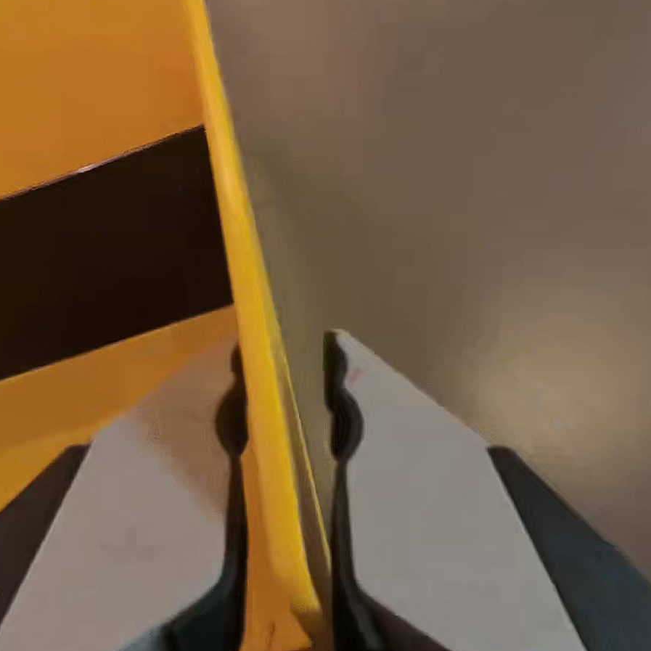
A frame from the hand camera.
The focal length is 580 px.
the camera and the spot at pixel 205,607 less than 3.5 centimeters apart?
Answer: no
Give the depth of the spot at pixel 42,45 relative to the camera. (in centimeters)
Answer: It's roughly 26.5 centimeters from the lens.
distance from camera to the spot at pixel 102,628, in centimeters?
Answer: Looks like 6.2 centimeters.
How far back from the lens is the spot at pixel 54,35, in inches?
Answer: Its depth is about 10.4 inches.
